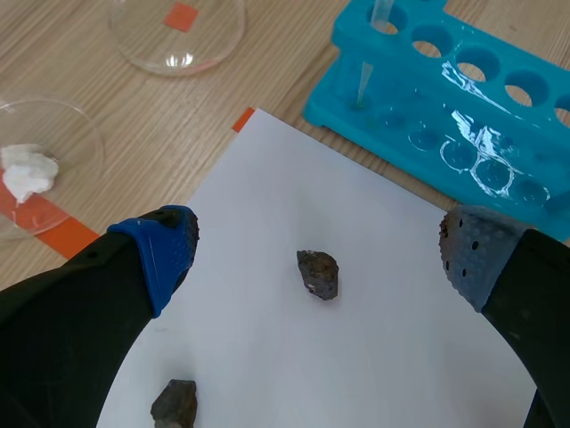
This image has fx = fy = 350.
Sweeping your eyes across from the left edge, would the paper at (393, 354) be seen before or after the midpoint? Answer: after
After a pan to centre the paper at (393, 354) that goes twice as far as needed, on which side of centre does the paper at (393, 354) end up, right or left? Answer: left
